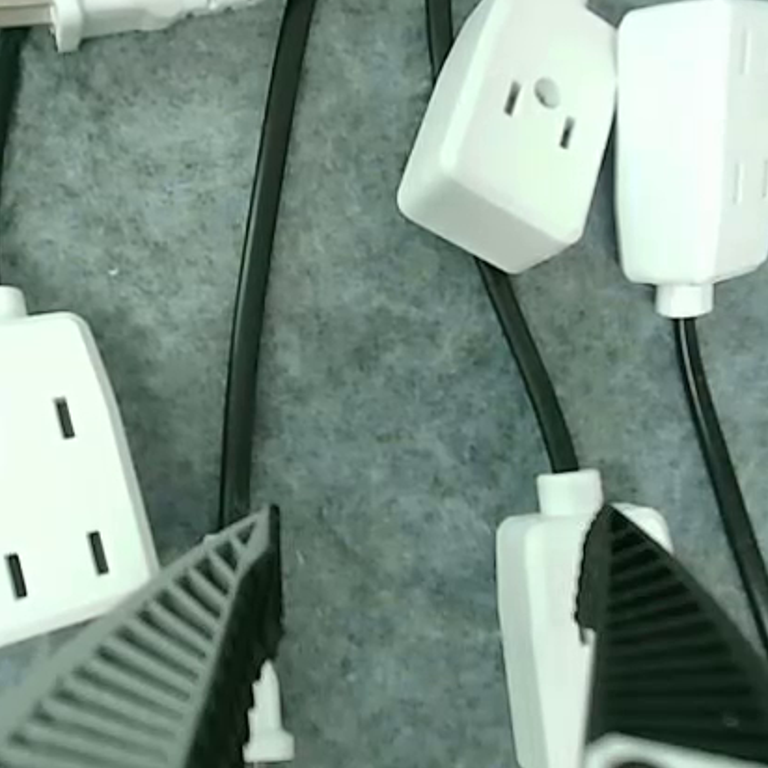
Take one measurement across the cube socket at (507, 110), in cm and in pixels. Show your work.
Actual size ≈ 3.3 cm
Endpoints: (436, 85), (605, 145)
Size in the image = sqrt((605 - 436)^2 + (145 - 85)^2) = 179 px
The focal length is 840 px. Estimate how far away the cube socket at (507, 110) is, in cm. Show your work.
Distance = focal length * actual size / size in the image = 840 * 3.3 / 179 = 15.5 cm
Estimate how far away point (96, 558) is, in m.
0.129
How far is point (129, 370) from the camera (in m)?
0.158
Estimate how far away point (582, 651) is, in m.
0.147
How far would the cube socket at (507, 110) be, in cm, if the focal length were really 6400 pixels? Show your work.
Distance = focal length * actual size / size in the image = 6400 * 3.3 / 179 = 118.0 cm
